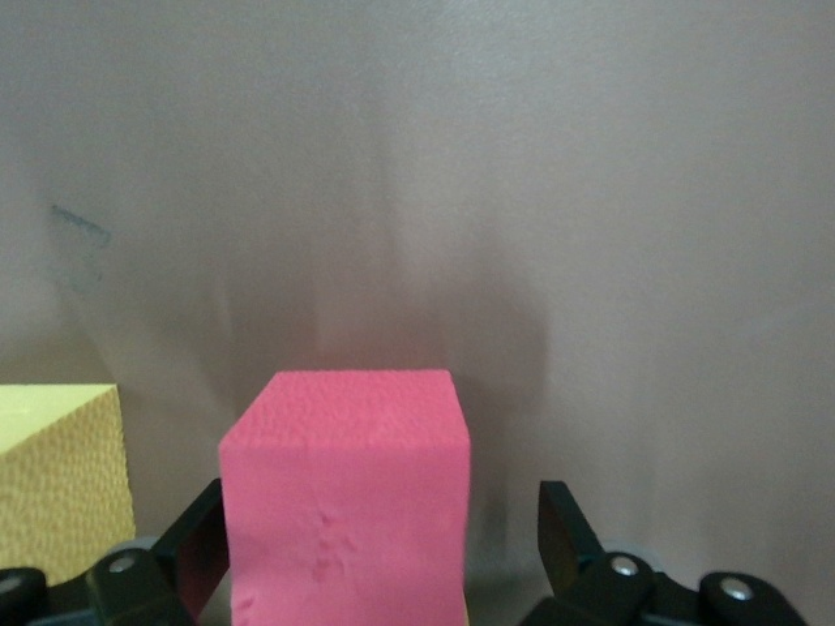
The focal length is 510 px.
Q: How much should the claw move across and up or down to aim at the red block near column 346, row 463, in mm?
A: Left 7 mm, up 33 mm
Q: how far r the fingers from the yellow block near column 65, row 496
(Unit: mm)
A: 97 mm
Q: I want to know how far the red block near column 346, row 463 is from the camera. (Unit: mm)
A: 117 mm
